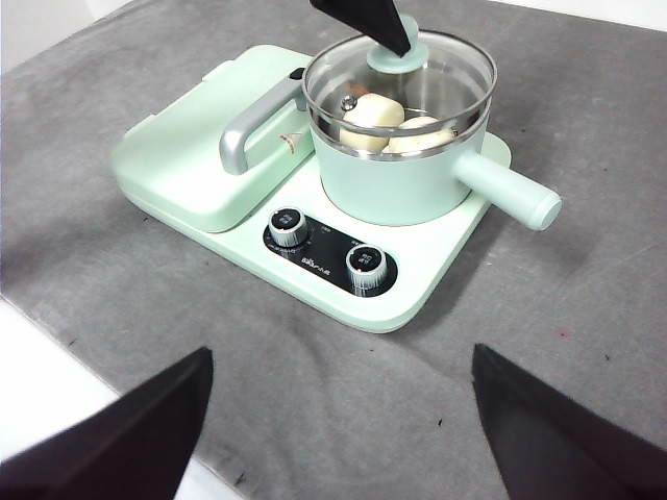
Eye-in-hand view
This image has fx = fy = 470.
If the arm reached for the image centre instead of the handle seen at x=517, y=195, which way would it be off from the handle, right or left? left
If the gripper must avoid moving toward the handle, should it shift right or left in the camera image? left
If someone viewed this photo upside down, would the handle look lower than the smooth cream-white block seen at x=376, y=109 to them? no
